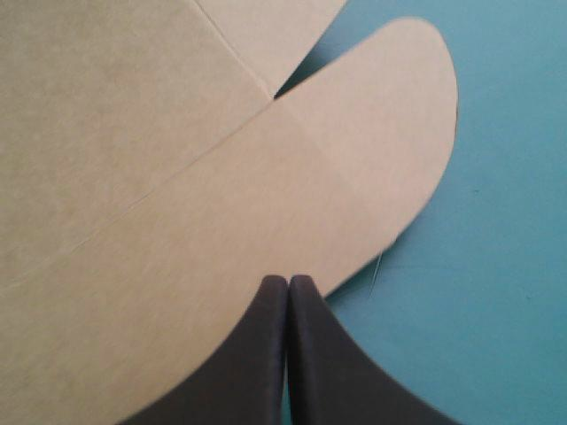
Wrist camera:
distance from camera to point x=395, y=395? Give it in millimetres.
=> 67 millimetres
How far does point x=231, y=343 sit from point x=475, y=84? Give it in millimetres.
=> 249 millimetres
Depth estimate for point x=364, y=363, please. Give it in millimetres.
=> 78 millimetres
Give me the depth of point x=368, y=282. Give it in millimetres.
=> 224 millimetres
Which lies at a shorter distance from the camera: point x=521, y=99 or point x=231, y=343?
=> point x=231, y=343
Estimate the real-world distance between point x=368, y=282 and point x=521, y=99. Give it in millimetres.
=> 150 millimetres
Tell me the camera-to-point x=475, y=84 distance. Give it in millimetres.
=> 273 millimetres
